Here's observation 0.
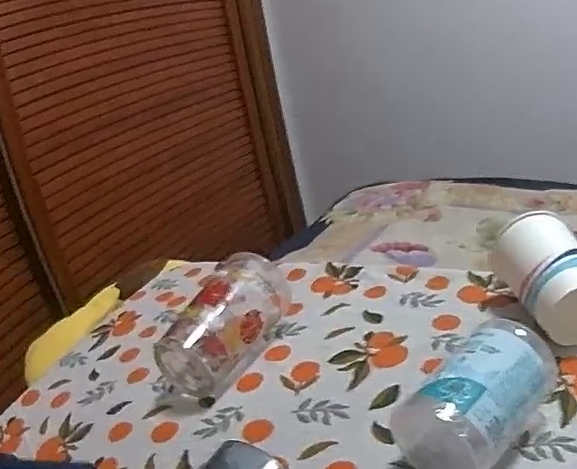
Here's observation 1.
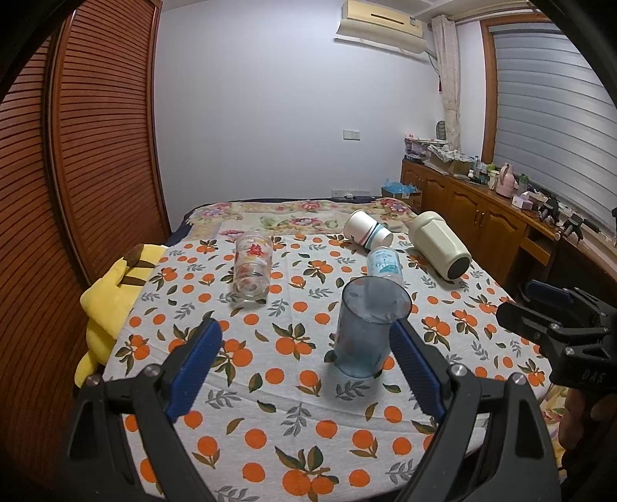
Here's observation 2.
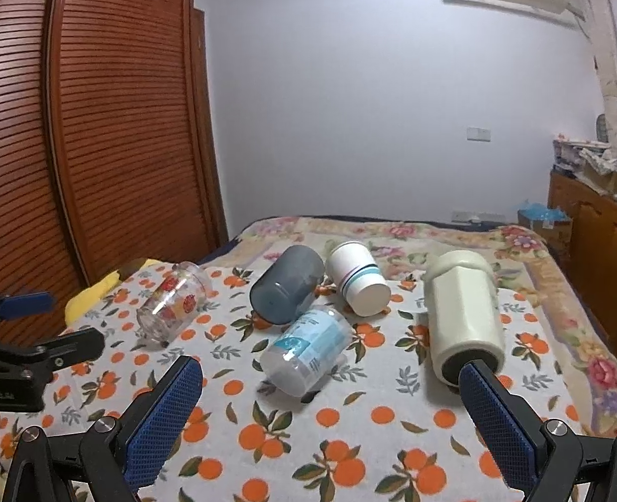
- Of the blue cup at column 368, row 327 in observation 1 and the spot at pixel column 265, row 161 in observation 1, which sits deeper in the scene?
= spot at pixel column 265, row 161 in observation 1
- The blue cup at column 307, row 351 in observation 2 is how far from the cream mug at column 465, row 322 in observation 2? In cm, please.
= 14.4
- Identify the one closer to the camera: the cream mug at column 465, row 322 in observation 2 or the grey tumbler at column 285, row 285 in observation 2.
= cream mug
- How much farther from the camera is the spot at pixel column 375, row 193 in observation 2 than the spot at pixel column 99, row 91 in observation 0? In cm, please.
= 120.1
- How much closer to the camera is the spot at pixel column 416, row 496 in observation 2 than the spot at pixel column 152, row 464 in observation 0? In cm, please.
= 14.9
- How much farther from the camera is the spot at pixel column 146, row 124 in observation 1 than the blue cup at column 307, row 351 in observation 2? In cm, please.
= 61.0
